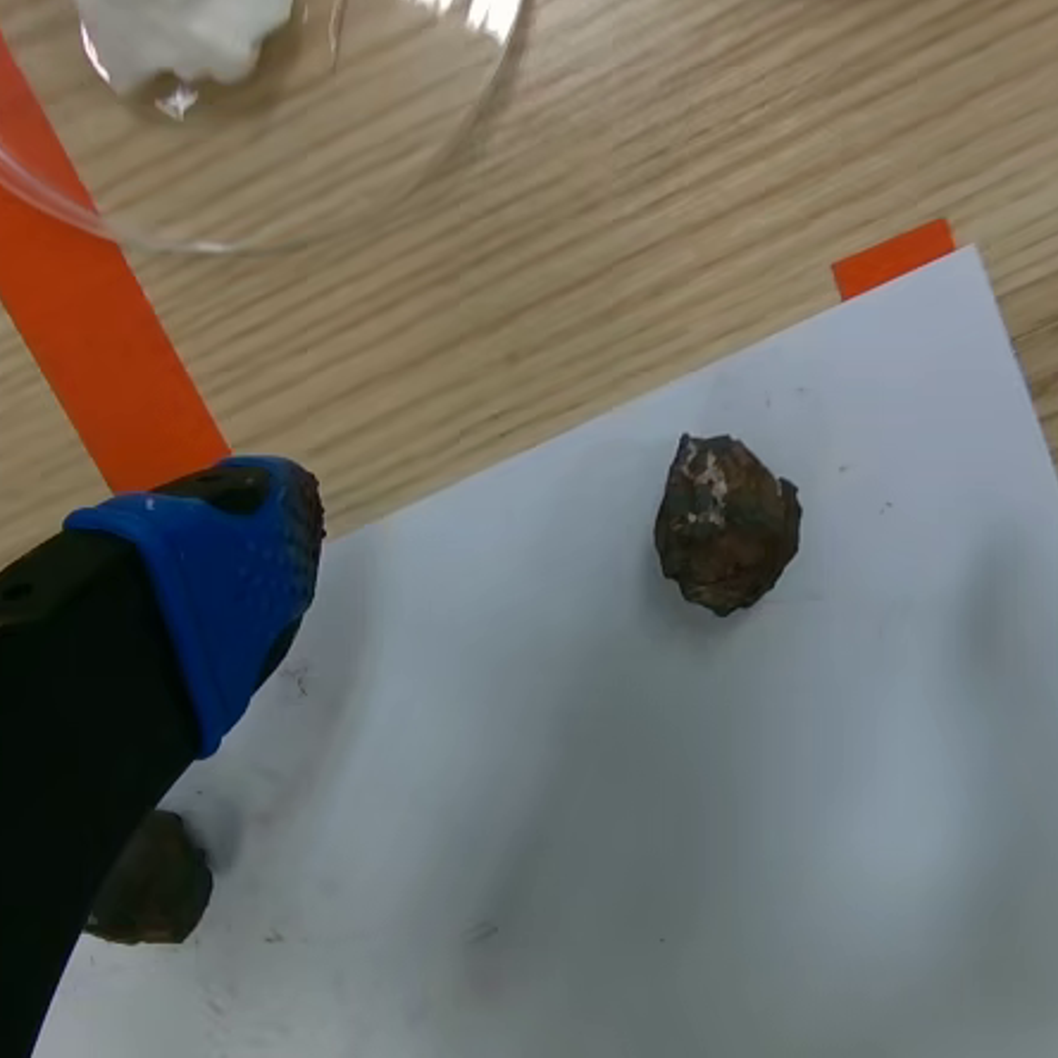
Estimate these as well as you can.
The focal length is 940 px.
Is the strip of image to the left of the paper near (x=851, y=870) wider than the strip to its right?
Yes
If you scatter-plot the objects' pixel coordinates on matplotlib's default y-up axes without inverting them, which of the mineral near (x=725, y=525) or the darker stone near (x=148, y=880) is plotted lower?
The mineral
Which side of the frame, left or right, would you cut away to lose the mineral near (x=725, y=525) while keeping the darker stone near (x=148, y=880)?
Right
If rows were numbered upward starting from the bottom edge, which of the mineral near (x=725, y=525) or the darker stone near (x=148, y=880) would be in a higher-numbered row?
The mineral
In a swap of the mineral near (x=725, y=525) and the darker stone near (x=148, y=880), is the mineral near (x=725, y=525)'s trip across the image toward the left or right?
Left
